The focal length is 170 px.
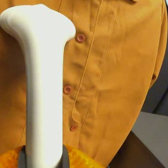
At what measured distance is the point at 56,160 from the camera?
0.371 feet

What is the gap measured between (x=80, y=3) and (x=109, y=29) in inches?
2.78

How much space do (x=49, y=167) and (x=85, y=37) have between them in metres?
0.221

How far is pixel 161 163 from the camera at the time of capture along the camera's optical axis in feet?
0.789

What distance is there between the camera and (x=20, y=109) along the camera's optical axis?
9.86 inches

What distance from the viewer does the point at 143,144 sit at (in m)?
0.302

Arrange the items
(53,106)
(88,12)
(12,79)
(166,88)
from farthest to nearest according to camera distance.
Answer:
(166,88), (88,12), (12,79), (53,106)

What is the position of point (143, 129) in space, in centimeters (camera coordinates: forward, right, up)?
(37.7, 14.8, -12.5)

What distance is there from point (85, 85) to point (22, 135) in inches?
5.80

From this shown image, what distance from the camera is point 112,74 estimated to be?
0.984 feet

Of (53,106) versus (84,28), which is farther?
(84,28)

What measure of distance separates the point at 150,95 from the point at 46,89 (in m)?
1.010

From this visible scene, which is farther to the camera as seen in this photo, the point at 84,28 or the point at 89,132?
the point at 89,132

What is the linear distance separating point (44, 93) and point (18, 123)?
167mm

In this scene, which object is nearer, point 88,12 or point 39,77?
point 39,77

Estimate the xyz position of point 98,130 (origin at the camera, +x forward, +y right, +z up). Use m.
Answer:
(0.314, 0.030, -0.102)

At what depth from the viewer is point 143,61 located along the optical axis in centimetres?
31.9

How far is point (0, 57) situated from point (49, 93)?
0.457 feet

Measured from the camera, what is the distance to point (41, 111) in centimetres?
12.2

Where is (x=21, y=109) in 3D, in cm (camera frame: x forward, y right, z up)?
(25.1, -9.8, -4.8)

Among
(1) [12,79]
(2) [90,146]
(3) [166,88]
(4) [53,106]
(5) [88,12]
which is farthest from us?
(3) [166,88]

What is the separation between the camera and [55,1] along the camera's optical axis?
9.07 inches

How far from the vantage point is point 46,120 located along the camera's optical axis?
12.1cm
